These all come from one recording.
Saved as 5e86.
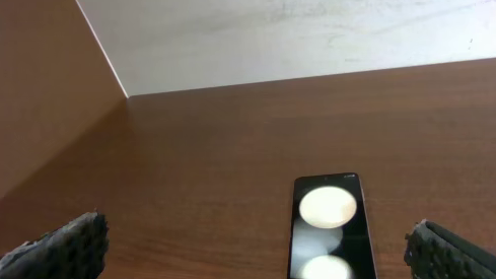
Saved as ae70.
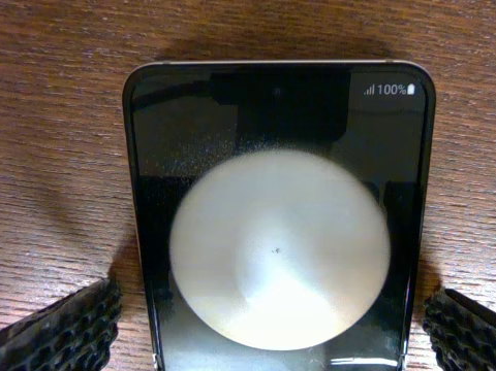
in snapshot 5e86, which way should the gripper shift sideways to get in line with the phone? Right.
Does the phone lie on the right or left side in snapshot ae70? Right.
